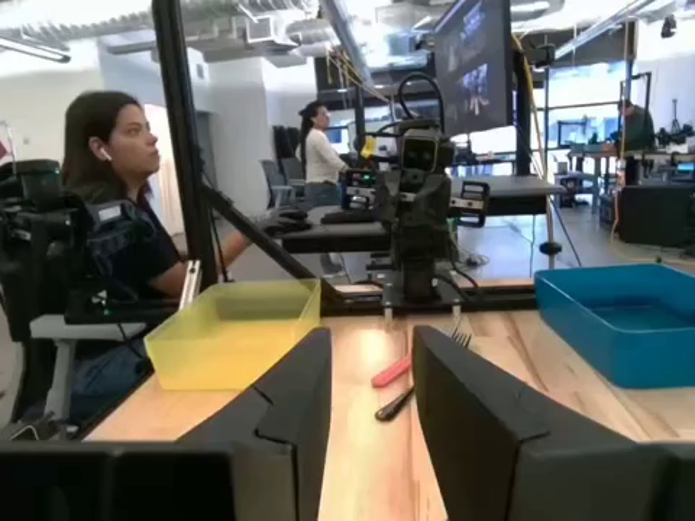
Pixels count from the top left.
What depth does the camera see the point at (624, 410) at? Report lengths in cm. About 46 cm.
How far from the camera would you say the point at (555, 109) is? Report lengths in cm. About 507 cm.
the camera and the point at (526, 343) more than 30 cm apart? Yes.
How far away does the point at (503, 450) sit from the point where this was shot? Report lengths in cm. About 6 cm.
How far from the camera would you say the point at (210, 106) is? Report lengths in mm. About 5490 mm.
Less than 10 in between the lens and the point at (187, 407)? No.
